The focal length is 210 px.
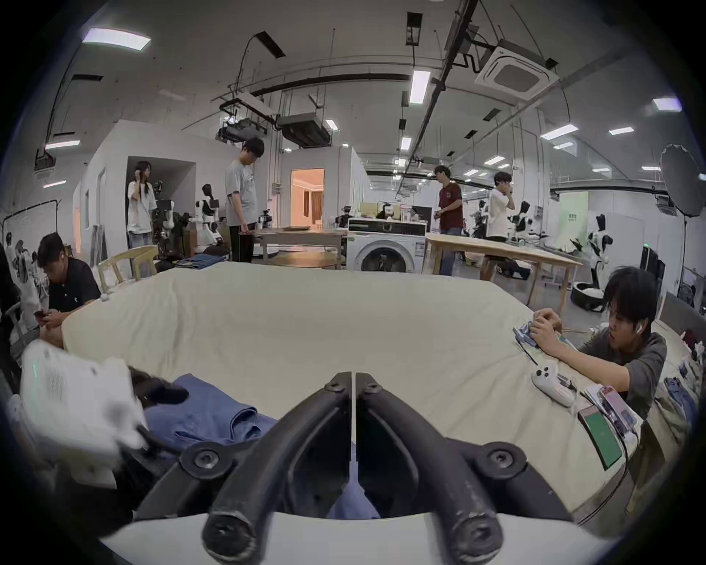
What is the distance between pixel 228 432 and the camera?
0.21 meters

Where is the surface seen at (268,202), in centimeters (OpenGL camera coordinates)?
(-255.6, 242.3, -571.3)

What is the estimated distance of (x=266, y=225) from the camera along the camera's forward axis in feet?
12.48

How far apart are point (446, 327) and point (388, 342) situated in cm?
20.6

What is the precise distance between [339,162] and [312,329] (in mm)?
6495

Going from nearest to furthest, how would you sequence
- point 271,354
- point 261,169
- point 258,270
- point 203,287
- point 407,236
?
point 271,354 < point 203,287 < point 258,270 < point 407,236 < point 261,169

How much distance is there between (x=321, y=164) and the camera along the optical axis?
5.85m

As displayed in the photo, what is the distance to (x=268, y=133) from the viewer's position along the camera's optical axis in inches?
193.50

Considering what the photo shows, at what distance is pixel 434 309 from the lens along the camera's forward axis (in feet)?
2.30

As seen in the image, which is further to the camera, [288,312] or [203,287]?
[203,287]

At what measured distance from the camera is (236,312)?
0.59 metres

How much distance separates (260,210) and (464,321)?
6435 millimetres

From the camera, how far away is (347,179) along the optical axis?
5.92 meters

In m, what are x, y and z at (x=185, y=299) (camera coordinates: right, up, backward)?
(-0.649, -0.064, -0.637)

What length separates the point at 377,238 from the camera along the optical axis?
1510 millimetres

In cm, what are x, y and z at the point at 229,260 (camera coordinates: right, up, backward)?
(-244.8, 44.8, -366.2)

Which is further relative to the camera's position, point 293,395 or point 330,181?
point 330,181

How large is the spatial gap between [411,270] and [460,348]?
3.703 ft

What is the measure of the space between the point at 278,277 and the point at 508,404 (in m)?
1.01

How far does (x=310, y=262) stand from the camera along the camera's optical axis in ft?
6.24

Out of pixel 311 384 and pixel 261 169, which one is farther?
pixel 261 169

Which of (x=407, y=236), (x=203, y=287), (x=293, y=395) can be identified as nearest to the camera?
(x=293, y=395)

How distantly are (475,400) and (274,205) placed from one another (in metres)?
6.88
